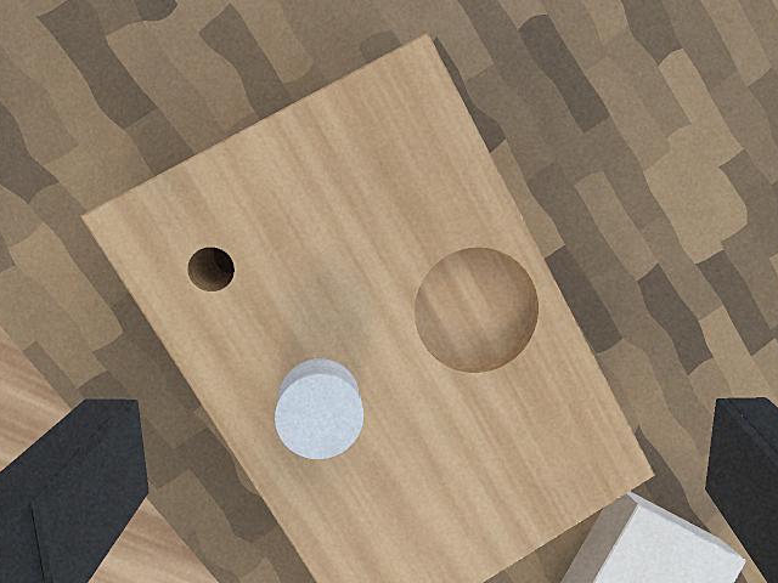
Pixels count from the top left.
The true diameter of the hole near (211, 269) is 1cm.
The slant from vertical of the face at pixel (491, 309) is 90 degrees.
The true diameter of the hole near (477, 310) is 3cm.
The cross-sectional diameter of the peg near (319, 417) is 2cm.
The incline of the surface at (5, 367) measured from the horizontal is 0 degrees.
